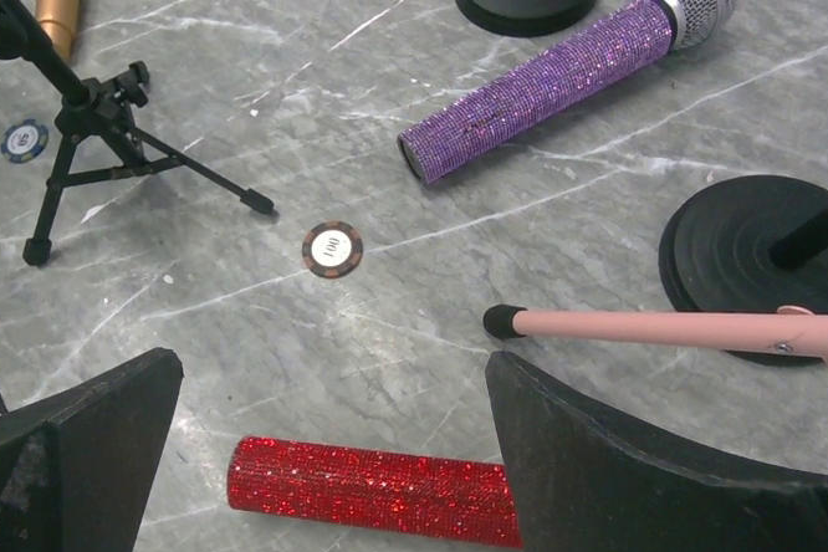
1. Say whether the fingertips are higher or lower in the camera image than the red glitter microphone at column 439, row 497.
higher
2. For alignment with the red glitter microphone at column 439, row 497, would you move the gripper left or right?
right
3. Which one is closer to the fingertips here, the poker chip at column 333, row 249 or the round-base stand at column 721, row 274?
the poker chip
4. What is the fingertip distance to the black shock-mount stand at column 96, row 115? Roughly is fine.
around 258 mm
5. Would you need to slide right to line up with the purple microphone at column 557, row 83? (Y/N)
Y
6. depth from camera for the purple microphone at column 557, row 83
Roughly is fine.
around 338 mm
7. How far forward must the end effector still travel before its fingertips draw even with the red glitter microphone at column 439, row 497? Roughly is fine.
around 11 mm
